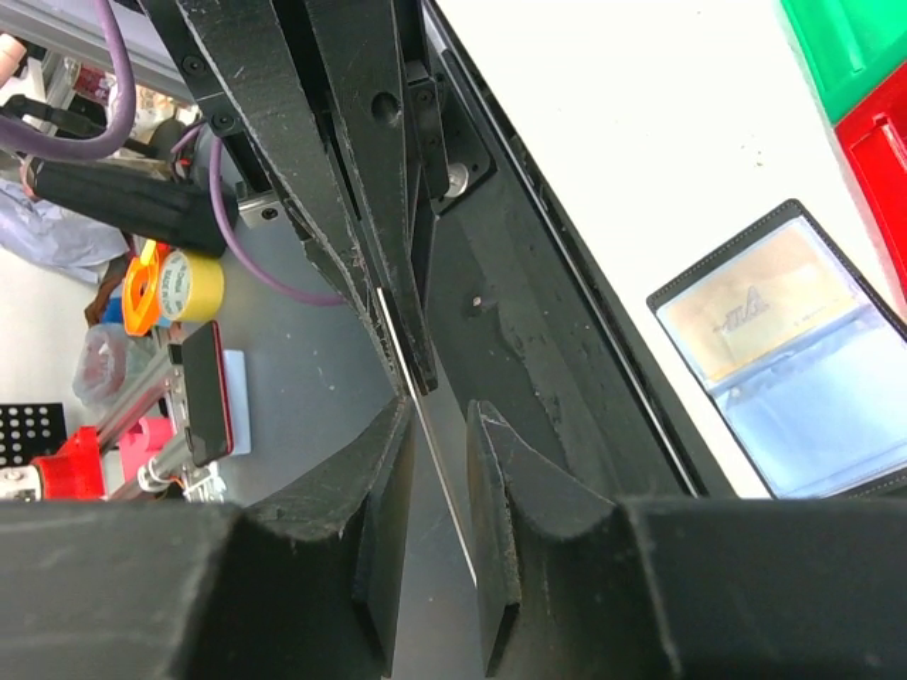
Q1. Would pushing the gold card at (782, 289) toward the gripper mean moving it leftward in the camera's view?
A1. yes

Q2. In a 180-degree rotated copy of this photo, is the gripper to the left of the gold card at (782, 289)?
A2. no

